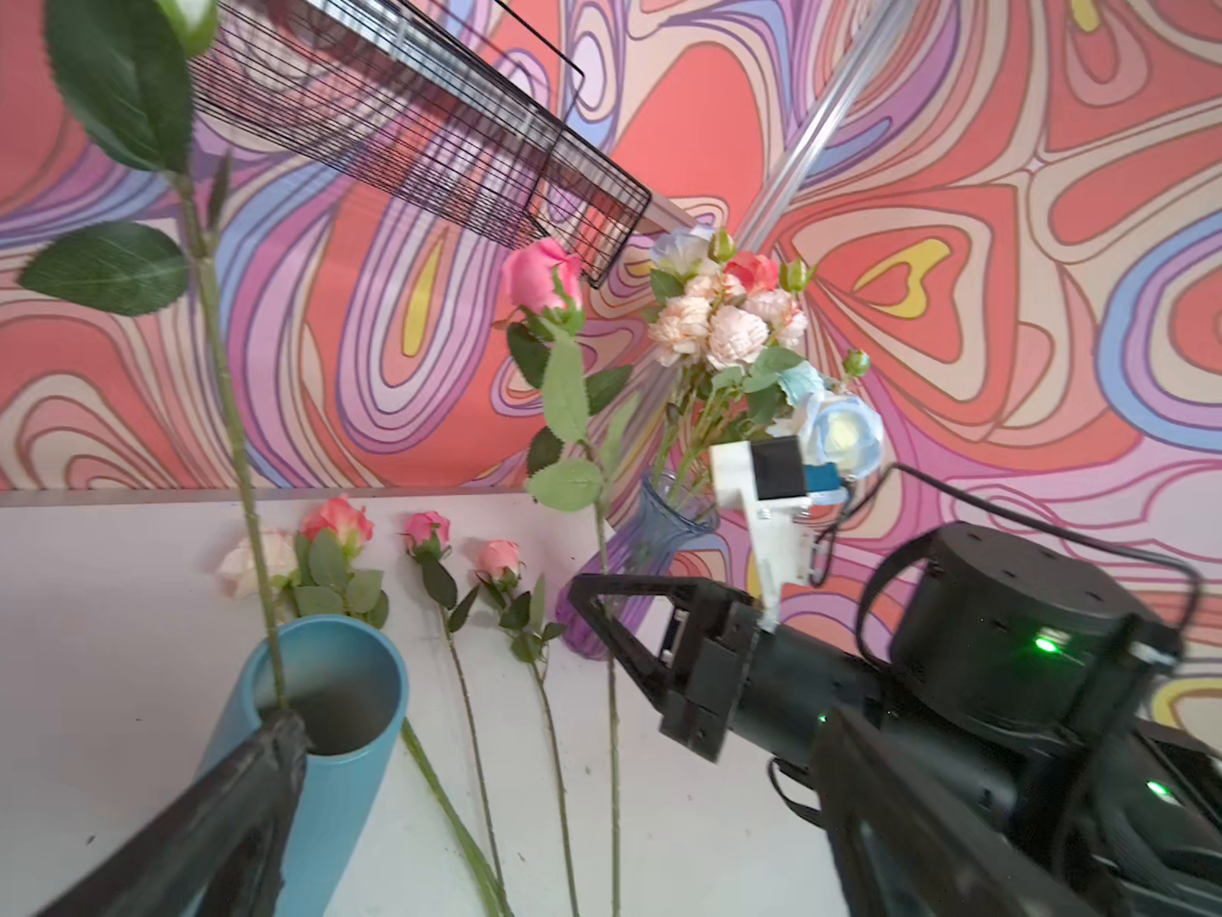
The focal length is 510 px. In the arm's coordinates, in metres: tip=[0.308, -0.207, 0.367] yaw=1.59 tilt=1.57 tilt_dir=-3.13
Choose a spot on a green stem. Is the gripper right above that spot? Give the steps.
Green stem: pixel (486, 876)
Going straight down, the gripper lands: below the picture
Gap right in the picture ≈ 0.130 m
Gap up in the picture ≈ 0.156 m
Picture right, in the arm's axes = (cos(yaw), sin(yaw)) = (cos(1.59), sin(1.59)) = (-0.019, 1.000)
Picture up, in the arm's axes = (-sin(yaw), cos(yaw)) = (-1.000, -0.019)
Move = gap right · picture right + gap up · picture up = 0.130 · (-0.019, 1.000) + 0.156 · (-1.000, -0.019) = (-0.158, 0.127) m
New position = tip + move = (0.308, -0.207) + (-0.158, 0.127) = (0.150, -0.080) m
Length of the move = √((-0.158)² + 0.127²) = 0.203 m
Lined up (within 0.02 m)? 0.203 ≥ 0.02, so no
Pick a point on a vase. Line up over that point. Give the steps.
Vase: pixel (344, 663)
Going straight down, the gripper lands: below the picture
Gap right in the picture ≈ -0.036 m
Gap up in the picture ≈ 0.127 m
Picture right, in the arm's axes = (cos(yaw), sin(yaw)) = (cos(1.59), sin(1.59)) = (-0.019, 1.000)
Picture up, in the arm's axes = (-sin(yaw), cos(yaw)) = (-1.000, -0.019)
Move = gap right · picture right + gap up · picture up = -0.036 · (-0.019, 1.000) + 0.127 · (-1.000, -0.019) = (-0.126, -0.038) m
New position = tip + move = (0.308, -0.207) + (-0.126, -0.038) = (0.182, -0.245) m
Length of the move = √((-0.126)² + (-0.038)²) = 0.132 m
Already lined up (within 0.02 m)? 0.132 ≥ 0.02, so no
